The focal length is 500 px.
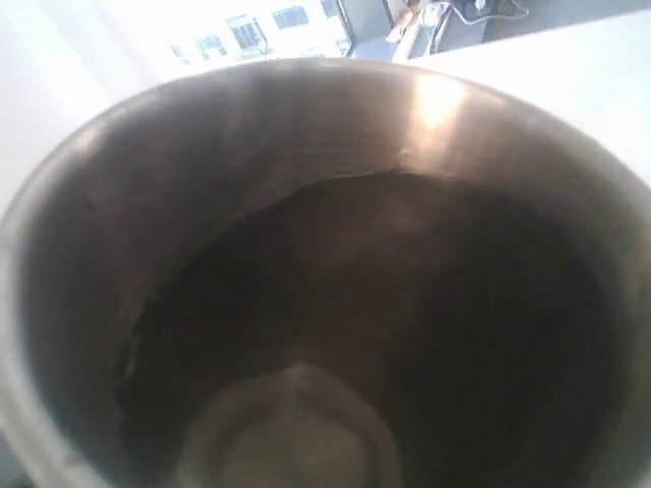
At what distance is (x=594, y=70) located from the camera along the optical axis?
46.5cm

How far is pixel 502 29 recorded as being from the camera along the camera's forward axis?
2.040 meters

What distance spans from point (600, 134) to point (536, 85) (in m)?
0.099

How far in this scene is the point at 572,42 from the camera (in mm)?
510

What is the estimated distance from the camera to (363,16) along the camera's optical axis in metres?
1.961

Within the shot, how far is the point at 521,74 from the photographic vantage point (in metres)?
0.504

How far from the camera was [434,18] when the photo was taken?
1.991m

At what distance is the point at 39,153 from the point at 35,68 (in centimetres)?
8.3

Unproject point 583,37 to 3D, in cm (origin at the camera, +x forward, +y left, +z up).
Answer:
(51.1, -26.2, 18.7)

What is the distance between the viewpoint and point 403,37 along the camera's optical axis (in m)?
1.884

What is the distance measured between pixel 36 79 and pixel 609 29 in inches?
22.50

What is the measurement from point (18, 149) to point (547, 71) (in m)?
0.516

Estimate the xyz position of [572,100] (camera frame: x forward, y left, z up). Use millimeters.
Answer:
(447, -219, 108)

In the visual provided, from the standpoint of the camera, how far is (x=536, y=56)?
0.516 meters

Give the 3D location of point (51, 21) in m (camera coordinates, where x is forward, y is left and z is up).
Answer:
(0.512, 0.277, 0.203)

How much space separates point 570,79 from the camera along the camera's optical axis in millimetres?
468
